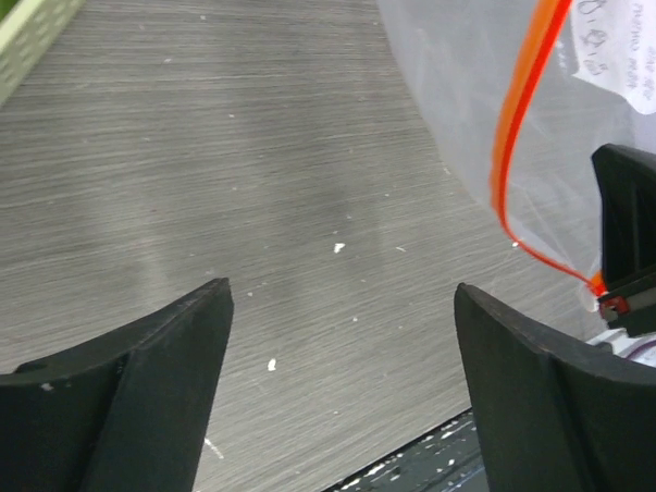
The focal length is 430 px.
From the fingertips, how far forward (along the gripper axis) is the basket near (x=27, y=22)?
11.4 cm
Determine the left-right offset of the basket near (x=27, y=22) from the fingertips.
14.3 cm to the left
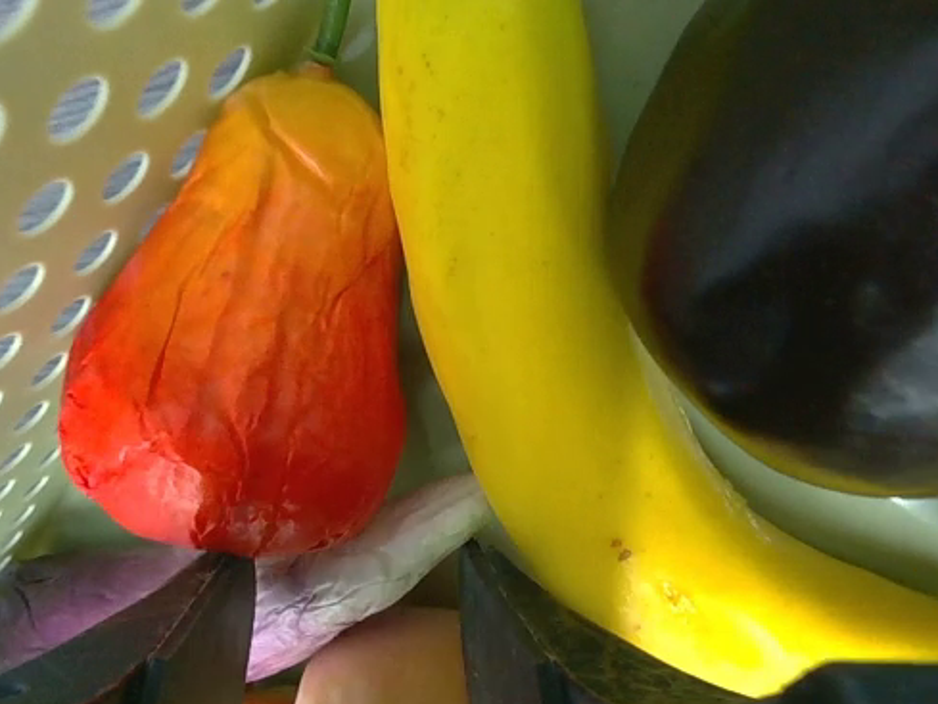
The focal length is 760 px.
Determine the left-right offset of the banana near (x=609, y=499) from the fingertips.
3.6 cm to the right
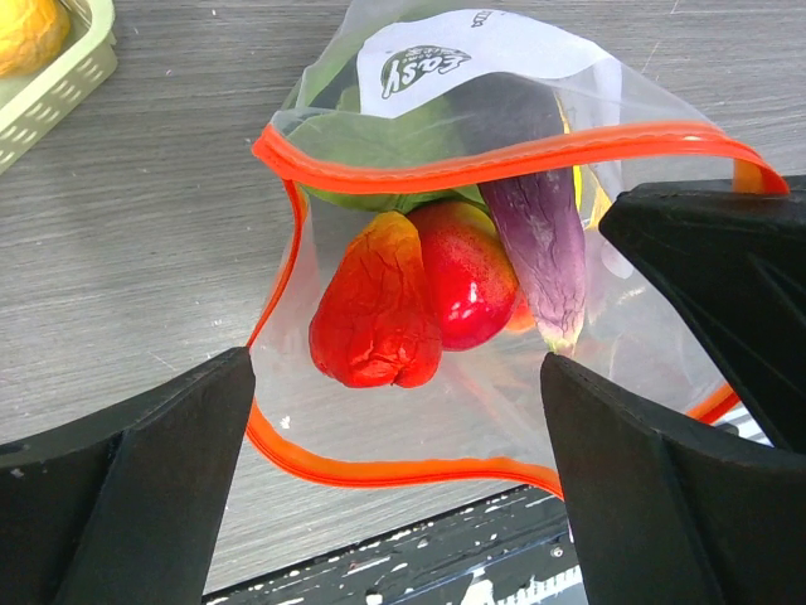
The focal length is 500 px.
Determine the left-right offset of the round yellow-orange toy fruit near (x=34, y=25) from the fingertips.
15.9 cm to the left
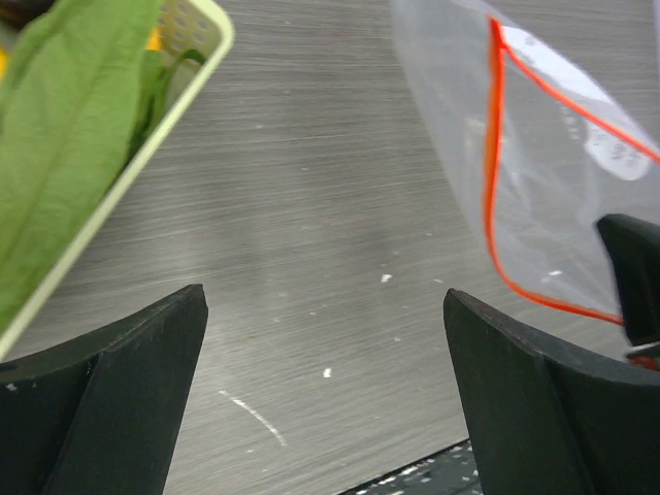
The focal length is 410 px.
Determine the left-right offset of the green leaf near (x=69, y=110) from the fingertips.
14.8 cm to the left
